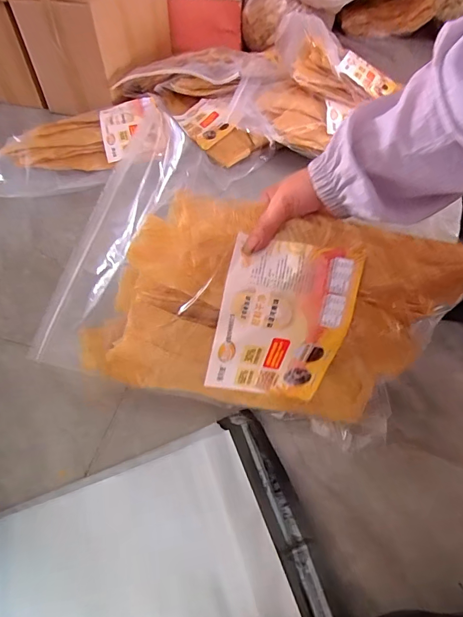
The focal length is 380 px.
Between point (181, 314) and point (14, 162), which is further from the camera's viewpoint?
point (14, 162)

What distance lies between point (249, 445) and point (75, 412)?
0.249m

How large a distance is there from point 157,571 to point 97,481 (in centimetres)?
12.1

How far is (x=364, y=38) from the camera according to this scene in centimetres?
133.0

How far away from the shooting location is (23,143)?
0.853 m

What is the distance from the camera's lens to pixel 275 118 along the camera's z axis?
854mm

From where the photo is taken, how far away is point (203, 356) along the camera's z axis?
0.456 m

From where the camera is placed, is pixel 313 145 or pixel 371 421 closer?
pixel 371 421

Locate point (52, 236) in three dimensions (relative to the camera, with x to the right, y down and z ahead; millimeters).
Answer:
(-355, -144, 743)

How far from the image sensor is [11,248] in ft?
2.414

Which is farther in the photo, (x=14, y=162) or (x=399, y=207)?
(x=14, y=162)

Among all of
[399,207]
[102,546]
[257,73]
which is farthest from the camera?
[257,73]

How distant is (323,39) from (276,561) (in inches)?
38.70

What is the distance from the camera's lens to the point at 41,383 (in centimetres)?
55.4

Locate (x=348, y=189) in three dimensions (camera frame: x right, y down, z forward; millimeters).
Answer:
(113, -115, 364)

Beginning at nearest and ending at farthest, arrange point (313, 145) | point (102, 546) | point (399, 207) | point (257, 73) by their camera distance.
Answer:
1. point (399, 207)
2. point (102, 546)
3. point (313, 145)
4. point (257, 73)

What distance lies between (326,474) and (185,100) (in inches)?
35.50

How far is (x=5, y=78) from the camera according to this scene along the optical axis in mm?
1044

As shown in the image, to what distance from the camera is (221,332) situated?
427 millimetres

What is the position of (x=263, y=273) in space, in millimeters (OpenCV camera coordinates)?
(34, -37, 399)

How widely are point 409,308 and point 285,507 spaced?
26.4 cm

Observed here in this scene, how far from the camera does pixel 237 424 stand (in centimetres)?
50.9

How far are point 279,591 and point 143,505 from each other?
0.563 feet
